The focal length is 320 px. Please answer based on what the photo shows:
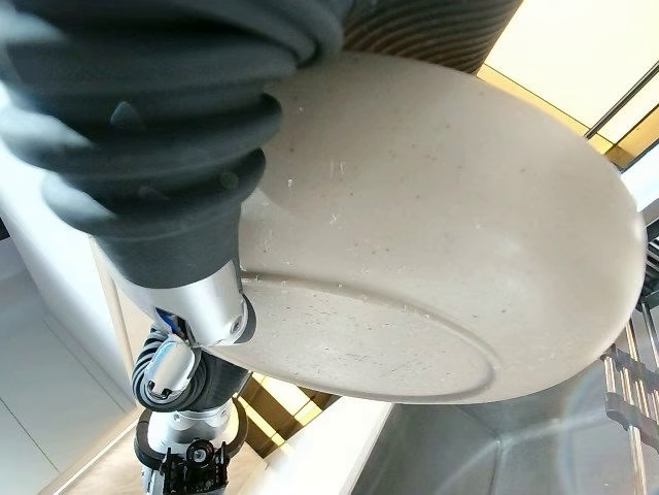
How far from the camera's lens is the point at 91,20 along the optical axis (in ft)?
0.208

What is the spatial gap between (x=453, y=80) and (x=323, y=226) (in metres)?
0.062

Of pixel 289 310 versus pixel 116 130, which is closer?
pixel 116 130

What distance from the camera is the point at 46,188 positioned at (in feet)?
0.323

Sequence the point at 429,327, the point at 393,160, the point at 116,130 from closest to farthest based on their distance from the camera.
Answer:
1. the point at 116,130
2. the point at 393,160
3. the point at 429,327

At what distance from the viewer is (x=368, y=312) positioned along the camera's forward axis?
6.28 inches

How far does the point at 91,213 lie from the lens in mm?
93

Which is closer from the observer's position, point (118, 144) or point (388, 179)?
point (118, 144)

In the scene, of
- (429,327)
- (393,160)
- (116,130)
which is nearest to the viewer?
(116,130)

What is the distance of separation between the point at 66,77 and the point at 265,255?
8.7cm

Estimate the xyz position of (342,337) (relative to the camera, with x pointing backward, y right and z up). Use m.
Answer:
(-0.195, 0.017, -0.045)

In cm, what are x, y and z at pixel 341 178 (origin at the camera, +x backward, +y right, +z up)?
(-11.3, 1.0, 2.9)

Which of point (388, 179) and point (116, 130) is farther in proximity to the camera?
point (388, 179)

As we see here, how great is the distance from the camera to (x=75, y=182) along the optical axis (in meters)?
0.090

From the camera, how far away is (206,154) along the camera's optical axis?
0.066m

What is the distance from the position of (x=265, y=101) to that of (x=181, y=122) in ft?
0.061

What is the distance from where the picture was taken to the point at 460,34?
0.360 feet

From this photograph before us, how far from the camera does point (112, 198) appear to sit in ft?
0.305

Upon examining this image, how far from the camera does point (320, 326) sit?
0.610 feet

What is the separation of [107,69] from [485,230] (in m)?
0.115

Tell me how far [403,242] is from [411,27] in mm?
70

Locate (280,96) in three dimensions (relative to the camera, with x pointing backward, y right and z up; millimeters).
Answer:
(-107, -11, 55)

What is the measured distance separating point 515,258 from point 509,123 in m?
0.045
